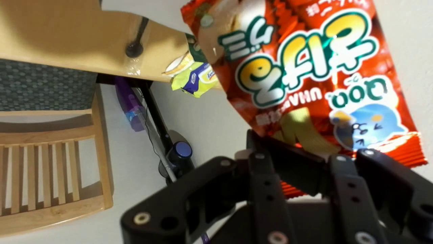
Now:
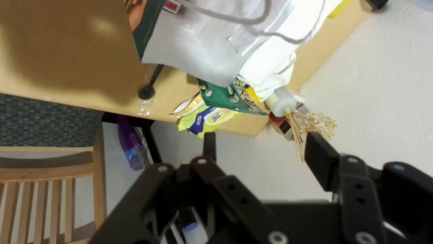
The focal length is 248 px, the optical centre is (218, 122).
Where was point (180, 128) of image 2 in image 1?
[173, 88]
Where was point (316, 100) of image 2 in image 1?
hidden
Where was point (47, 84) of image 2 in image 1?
[24, 43]
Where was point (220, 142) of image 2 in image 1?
[216, 101]
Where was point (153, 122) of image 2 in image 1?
[151, 82]
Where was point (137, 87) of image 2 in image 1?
[123, 44]
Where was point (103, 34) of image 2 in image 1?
out of view
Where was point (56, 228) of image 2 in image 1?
[64, 188]
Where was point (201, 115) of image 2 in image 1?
[195, 73]
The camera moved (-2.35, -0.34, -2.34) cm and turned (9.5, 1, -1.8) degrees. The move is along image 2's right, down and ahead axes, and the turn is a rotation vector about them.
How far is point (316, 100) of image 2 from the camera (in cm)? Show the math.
Same point in image 1: hidden, so can't triangulate
Estimated depth ≈ 81.0 cm
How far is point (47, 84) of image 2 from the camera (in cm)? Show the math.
Same point in image 1: (24, 43)
Lens distortion: small
Corrected for the turn = (24, 43) rotated by (-9.5, -1, 1.8) degrees = (27, 80)
Parallax in x = 27 - 47 = -20 px
Pixels from centre = 27 - 218 = -191 px
Depth = (focal length * move right - pixels from centre * move ahead) / parallax = (248 * (-2.35) - (-191) * (-2.34)) / (-20) = (-582.8 - 446.94) / (-20) = -1029.74 / (-20) = 51.5 cm
